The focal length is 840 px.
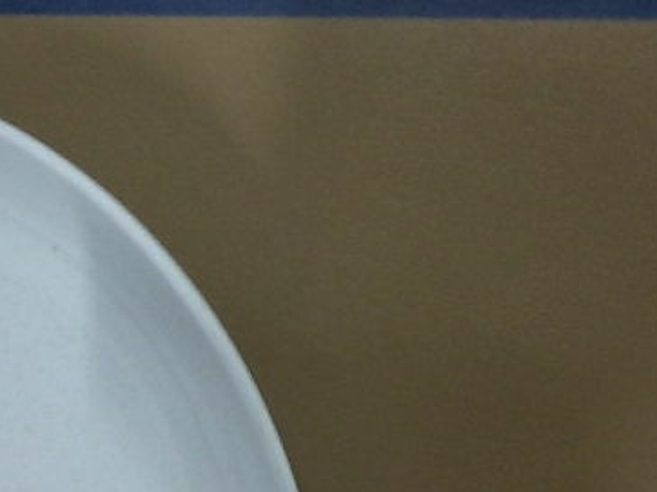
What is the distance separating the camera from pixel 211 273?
20.9cm

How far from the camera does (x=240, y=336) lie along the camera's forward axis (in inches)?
8.23

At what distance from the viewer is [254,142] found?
206 mm

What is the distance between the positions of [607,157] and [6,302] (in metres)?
0.145

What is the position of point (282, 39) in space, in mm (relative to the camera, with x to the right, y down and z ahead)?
(-11, -51, 204)

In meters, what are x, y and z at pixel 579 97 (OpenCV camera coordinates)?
(0.057, -0.034, 0.198)

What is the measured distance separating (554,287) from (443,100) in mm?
51

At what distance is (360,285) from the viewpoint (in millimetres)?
206

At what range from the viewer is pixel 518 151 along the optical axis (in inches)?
7.89

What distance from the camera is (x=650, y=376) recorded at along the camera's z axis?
0.201 m

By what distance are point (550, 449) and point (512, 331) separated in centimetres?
2.9

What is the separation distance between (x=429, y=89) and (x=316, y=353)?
69mm

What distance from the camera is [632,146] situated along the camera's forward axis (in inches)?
7.79

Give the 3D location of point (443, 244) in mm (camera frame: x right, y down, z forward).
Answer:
(27, 0, 203)

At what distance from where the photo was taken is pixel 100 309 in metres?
0.194

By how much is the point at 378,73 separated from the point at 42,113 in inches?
3.41

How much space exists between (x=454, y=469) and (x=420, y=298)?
4.2 cm

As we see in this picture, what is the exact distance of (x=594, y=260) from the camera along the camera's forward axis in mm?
200
